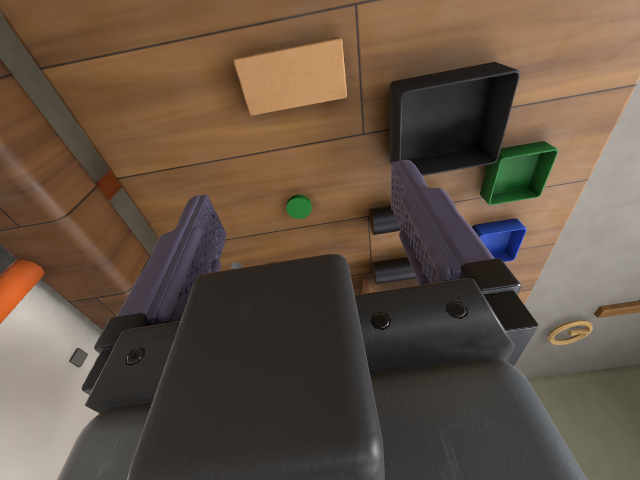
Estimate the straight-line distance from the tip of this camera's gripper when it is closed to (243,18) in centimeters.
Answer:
26.8

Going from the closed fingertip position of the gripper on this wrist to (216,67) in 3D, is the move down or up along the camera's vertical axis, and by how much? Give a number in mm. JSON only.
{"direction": "up", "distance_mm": 177}

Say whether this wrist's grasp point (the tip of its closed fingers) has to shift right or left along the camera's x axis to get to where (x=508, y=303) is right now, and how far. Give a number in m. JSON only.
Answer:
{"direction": "right", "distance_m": 0.060}

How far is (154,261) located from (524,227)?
553mm

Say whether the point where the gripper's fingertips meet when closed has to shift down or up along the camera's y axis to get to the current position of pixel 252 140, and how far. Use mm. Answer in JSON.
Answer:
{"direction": "up", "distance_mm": 113}

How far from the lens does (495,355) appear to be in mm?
61

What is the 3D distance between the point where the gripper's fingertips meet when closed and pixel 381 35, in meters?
0.276

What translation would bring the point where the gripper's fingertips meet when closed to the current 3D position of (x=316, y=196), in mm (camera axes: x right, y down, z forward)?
(4, -47, 297)

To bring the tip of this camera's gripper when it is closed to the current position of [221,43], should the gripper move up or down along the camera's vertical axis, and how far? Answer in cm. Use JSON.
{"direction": "up", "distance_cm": 19.5}

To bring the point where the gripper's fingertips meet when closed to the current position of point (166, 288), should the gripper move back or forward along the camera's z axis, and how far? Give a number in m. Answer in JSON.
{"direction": "back", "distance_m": 0.054}

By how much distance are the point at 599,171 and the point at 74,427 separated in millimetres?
2048

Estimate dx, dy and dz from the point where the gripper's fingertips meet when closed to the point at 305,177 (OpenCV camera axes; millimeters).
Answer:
(-12, -72, 274)

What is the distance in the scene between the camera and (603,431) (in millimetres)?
2525

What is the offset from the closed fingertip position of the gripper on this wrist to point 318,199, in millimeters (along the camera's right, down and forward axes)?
(7, -43, 300)

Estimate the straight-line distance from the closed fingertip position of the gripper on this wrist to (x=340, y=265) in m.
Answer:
0.106

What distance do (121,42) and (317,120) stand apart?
0.228 meters

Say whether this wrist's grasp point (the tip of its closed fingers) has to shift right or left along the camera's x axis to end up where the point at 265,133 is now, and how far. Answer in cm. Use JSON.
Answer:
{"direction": "left", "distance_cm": 6.3}

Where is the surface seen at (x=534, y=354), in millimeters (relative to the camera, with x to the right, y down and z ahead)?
(1917, 1023, 2582)

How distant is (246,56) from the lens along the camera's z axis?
318mm

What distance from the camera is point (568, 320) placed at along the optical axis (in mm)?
2240
